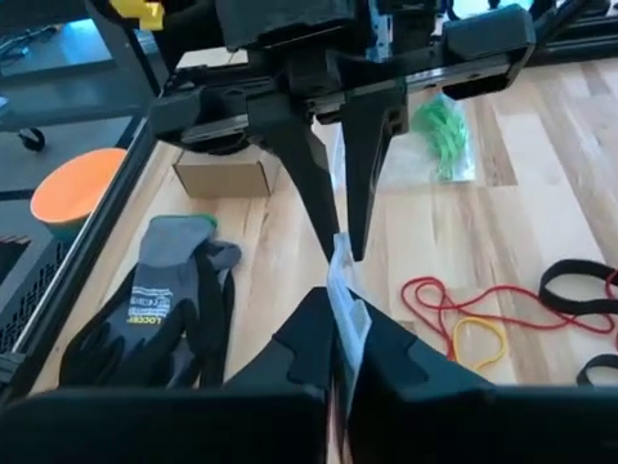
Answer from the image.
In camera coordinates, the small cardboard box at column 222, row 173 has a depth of 460 mm.
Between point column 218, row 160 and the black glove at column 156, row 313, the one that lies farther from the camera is point column 218, row 160.
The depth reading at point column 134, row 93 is 1266 mm.
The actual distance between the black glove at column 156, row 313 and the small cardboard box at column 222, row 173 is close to 168 mm.
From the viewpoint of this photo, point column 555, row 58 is 548 mm away.
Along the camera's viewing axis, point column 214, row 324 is 362 mm out.
